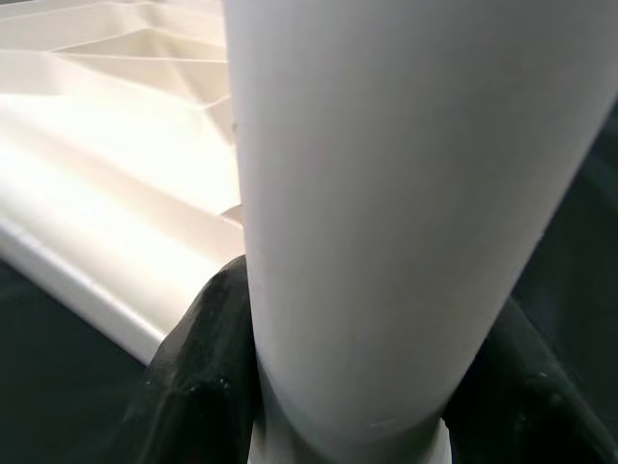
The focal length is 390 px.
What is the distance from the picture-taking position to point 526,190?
5.6 centimetres

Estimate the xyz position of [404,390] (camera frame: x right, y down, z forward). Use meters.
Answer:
(0.014, 0.023, 0.056)

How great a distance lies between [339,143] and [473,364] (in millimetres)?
40

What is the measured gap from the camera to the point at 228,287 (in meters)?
0.066

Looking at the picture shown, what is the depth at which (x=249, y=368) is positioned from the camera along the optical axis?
6.1 centimetres

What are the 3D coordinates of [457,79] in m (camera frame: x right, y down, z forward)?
(0.017, -0.017, 0.046)

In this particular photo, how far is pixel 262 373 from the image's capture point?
64 millimetres

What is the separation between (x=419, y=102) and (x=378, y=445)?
0.166 feet

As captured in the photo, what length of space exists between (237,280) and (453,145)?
0.040m

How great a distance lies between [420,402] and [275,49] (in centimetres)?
5.4

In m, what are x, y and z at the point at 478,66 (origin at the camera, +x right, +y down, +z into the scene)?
(0.019, -0.018, 0.045)

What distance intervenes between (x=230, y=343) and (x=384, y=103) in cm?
4.1

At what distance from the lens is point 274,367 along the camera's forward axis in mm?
61

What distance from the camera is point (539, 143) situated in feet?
0.169

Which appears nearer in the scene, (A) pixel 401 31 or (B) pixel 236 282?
(A) pixel 401 31

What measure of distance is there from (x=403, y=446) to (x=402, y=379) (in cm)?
1.4

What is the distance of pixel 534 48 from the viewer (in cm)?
4.3

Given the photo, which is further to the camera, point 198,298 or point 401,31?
point 198,298

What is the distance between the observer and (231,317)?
0.203 ft

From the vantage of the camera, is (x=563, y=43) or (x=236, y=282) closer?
(x=563, y=43)

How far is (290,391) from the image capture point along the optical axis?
6.0 cm
